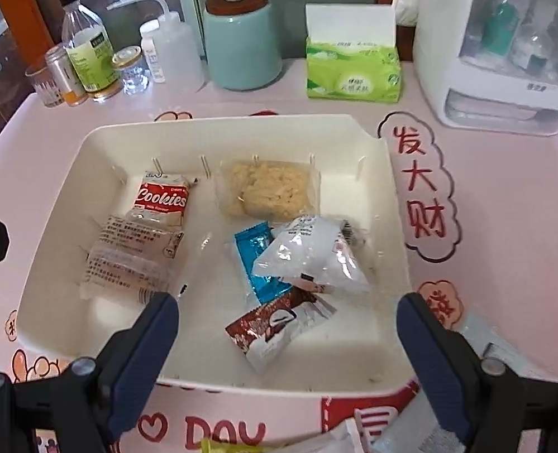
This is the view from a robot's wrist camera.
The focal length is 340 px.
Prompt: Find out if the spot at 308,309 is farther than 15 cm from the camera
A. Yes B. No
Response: A.

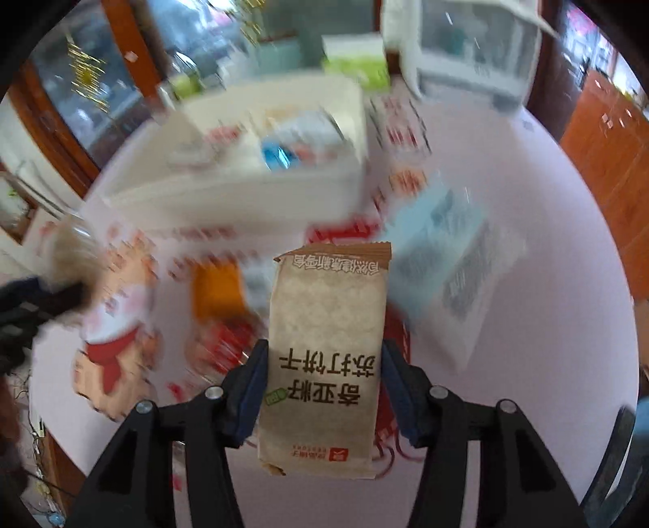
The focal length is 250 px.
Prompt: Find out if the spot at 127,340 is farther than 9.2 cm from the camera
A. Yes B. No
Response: A.

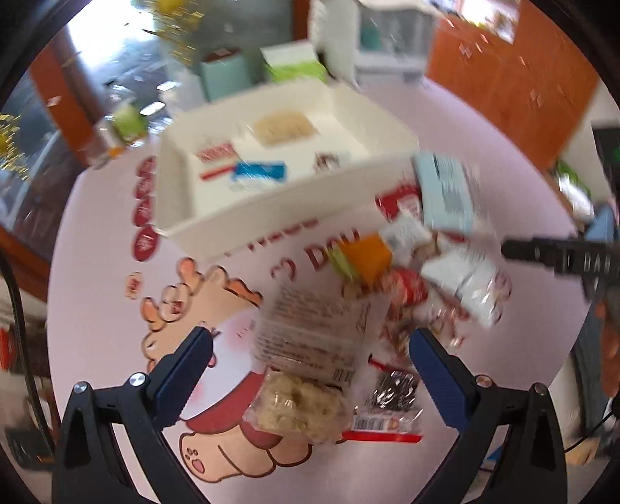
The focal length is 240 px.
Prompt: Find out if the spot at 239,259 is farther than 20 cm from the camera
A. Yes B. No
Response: A.

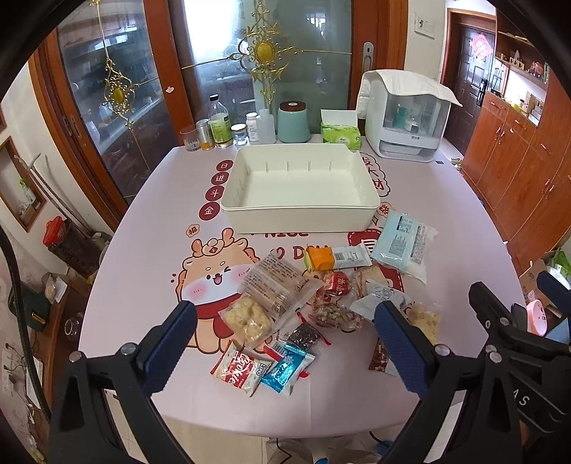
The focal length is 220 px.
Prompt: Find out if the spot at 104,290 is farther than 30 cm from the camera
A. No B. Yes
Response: B.

